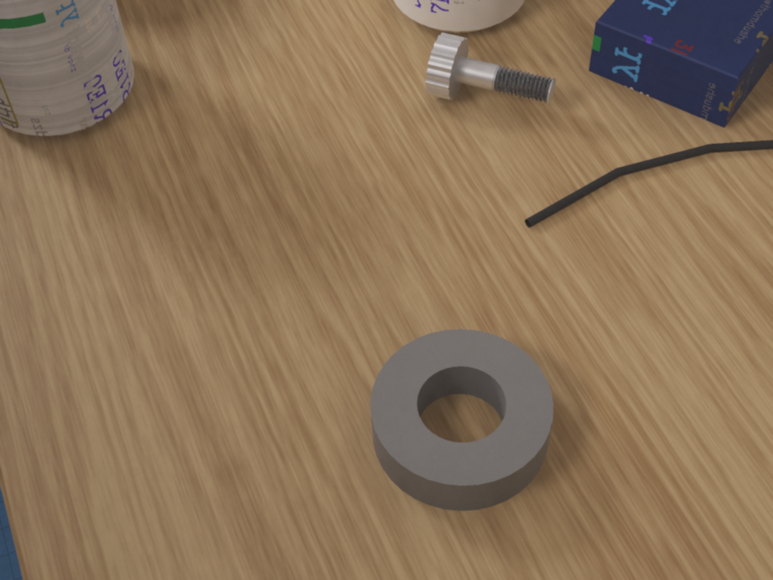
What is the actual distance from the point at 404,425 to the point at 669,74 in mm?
216

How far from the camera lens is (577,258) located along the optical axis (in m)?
0.477

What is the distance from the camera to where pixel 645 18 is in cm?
52.0

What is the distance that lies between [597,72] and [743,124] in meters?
0.071

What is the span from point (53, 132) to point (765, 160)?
316 millimetres

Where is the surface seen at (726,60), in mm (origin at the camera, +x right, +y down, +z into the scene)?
(147, -99, 502)

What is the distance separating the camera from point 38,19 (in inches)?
18.56

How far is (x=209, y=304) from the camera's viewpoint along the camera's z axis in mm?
468

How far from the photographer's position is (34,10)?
468 millimetres

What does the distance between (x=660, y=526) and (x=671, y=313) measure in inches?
3.67

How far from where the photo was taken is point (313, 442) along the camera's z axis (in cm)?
42.8

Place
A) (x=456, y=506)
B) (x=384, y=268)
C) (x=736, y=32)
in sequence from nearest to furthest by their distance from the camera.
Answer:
(x=456, y=506) → (x=384, y=268) → (x=736, y=32)

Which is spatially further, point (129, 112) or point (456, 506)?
point (129, 112)

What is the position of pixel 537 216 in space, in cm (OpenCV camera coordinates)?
(6.3, -3.1, 48.6)

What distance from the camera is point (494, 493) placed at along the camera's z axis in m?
0.403

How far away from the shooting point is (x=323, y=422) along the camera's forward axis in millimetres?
433

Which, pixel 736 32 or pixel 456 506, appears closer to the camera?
pixel 456 506

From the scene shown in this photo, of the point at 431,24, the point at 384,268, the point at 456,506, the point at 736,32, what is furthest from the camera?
the point at 431,24

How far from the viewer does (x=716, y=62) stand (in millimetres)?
502

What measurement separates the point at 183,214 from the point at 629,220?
190 millimetres

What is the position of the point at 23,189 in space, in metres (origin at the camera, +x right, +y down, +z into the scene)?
(-0.160, -0.044, 0.509)

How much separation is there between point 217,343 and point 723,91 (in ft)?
0.801
